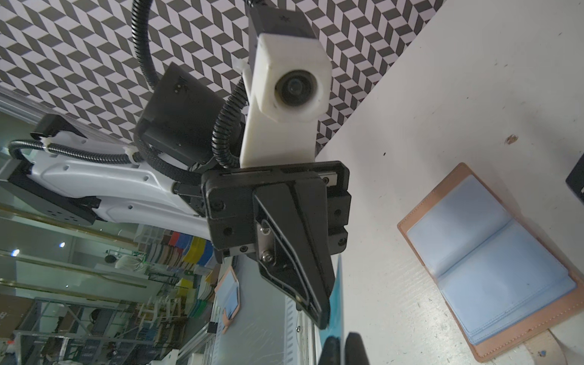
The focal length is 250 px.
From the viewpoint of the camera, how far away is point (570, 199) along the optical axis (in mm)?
185

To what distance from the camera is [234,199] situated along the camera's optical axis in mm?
161

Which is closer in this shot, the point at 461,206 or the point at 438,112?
the point at 461,206

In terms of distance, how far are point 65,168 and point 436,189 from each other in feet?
1.49

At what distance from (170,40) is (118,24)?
0.271 ft

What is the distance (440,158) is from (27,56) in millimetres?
751

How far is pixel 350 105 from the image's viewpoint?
59.8 cm

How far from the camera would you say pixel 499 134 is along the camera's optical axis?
261mm

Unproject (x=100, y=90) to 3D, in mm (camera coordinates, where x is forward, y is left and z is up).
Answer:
(607, 397, 177)

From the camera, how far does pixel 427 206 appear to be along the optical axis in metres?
0.30

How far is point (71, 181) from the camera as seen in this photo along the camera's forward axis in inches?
13.73

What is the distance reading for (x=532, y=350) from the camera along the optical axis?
0.17 m

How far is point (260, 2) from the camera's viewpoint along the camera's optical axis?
0.494 feet

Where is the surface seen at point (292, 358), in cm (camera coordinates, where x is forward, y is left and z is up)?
(39.6, -0.2, -26.9)

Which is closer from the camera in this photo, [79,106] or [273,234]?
[273,234]

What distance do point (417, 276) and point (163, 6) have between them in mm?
579

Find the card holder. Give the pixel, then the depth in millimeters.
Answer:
(495, 268), 208 millimeters

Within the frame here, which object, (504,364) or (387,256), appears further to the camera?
(387,256)
